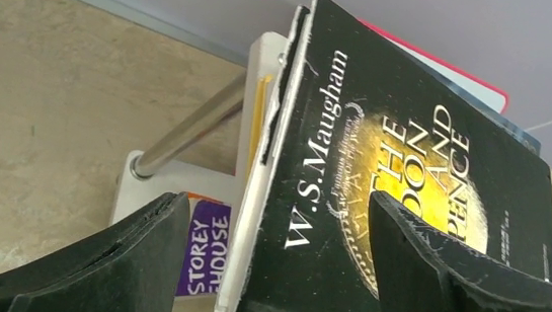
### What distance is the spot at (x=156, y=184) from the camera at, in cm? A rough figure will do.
It's about 52 cm away.

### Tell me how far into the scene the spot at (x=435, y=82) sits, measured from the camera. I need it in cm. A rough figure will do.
Approximately 24 cm.

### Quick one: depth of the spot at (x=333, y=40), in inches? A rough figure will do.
The camera is 8 in from the spot at (x=333, y=40).

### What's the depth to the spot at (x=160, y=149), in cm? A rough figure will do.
Its depth is about 46 cm.

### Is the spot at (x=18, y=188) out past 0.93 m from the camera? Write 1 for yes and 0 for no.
0

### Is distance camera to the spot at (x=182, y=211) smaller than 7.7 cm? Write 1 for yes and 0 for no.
0

